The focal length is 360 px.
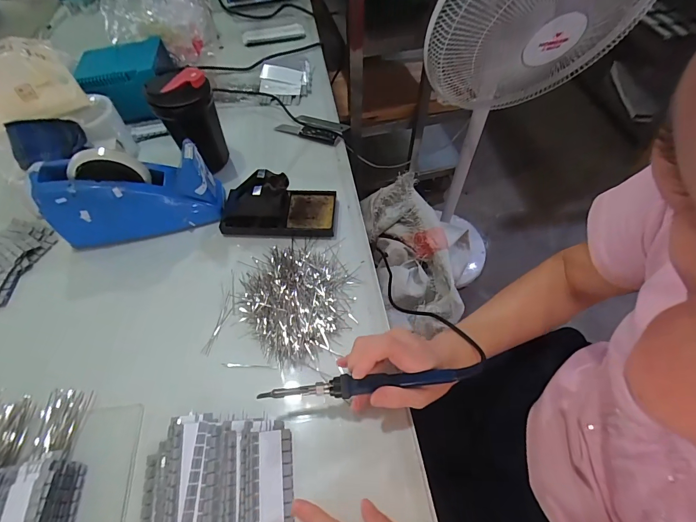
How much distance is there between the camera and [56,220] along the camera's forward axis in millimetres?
457

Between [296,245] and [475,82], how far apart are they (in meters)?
0.536

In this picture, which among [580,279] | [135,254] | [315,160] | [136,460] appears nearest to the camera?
[136,460]

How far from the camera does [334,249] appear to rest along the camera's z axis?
493 millimetres

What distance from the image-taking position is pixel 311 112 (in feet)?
2.209

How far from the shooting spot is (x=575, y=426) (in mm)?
377

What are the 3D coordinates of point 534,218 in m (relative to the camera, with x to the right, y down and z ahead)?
(0.850, -0.194, 1.641)

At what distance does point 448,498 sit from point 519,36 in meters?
0.766

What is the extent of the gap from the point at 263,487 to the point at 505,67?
0.823 meters

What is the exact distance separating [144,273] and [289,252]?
0.202 metres

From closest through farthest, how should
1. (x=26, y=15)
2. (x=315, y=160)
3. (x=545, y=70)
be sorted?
(x=315, y=160) < (x=545, y=70) < (x=26, y=15)

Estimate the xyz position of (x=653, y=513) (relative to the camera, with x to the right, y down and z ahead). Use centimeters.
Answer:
(22.2, 18.4, 26.2)

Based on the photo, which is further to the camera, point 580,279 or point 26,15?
point 26,15

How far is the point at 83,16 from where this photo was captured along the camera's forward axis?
0.662 meters

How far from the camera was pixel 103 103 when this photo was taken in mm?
544

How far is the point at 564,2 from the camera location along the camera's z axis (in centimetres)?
58.5

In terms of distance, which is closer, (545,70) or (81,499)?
(81,499)

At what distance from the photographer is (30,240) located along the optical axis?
50.2 cm

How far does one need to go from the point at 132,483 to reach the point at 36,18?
1.114 m

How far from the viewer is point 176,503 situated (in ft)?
1.036

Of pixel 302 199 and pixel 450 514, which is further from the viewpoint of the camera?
pixel 302 199

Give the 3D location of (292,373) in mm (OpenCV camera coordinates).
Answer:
(-63, 127, 405)

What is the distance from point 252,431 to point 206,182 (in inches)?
12.81
